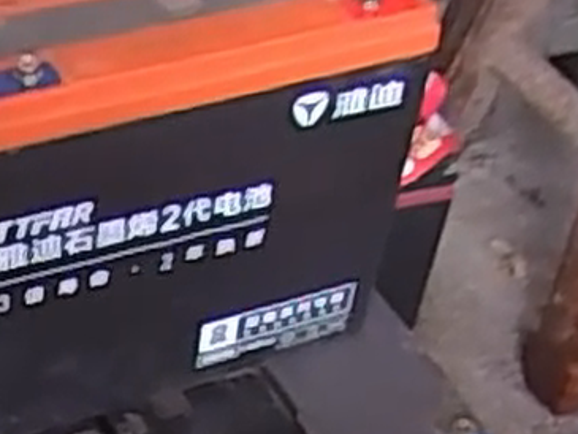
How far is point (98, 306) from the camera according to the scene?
0.48 m

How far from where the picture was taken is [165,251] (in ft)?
1.56

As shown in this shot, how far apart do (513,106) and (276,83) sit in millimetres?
560

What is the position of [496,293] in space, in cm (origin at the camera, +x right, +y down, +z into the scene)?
(13.8, 5.3, 87.3)

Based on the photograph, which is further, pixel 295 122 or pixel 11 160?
pixel 295 122

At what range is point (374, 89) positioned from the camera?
0.48 meters

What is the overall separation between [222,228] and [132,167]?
59 mm

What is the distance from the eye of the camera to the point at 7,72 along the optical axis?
41.1 cm

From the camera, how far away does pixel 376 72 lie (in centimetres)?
47.3

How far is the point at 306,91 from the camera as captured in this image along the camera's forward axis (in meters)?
0.46

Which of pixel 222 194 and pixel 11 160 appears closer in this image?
pixel 11 160

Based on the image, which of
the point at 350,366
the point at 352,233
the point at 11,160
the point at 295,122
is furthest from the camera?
the point at 350,366

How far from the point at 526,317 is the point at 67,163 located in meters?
0.49

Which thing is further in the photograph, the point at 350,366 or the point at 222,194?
the point at 350,366

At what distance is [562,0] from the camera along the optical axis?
3.193 ft

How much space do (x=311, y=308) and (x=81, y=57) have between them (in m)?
0.17

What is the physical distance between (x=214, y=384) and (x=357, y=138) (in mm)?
129

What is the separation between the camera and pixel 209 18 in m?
0.45

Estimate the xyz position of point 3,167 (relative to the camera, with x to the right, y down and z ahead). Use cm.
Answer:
(-9.6, -1.7, 41.3)

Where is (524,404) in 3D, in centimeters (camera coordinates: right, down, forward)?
(14.4, 11.7, 79.6)

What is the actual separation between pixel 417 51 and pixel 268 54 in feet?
0.20

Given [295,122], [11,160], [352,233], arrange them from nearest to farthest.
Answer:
[11,160] → [295,122] → [352,233]

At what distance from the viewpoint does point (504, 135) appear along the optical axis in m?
0.99
